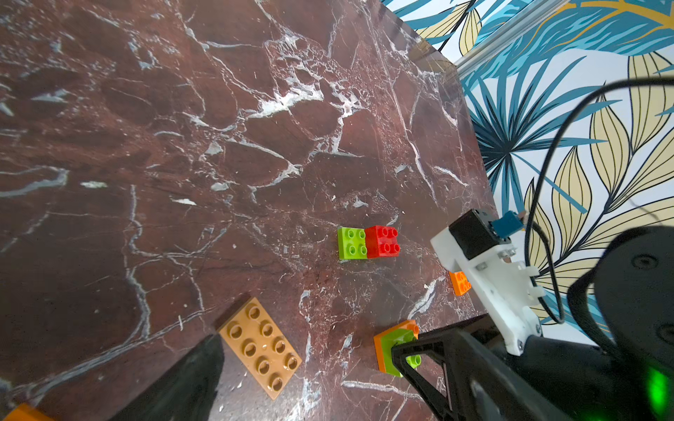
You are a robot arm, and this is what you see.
Verify: TCP axis passes within 4 centimetres of the lime green square brick @ x=349, y=235.
a. Yes b. No

b

distance gripper fingertips→the orange oblong brick @ x=462, y=287?
a. 34.3 centimetres b. 17.1 centimetres c. 4.3 centimetres d. 8.5 centimetres

a

Along the approach vector, what's the offset from the TCP to the lime green square brick @ x=349, y=235?
a. 7.8 centimetres b. 4.1 centimetres c. 14.9 centimetres

c

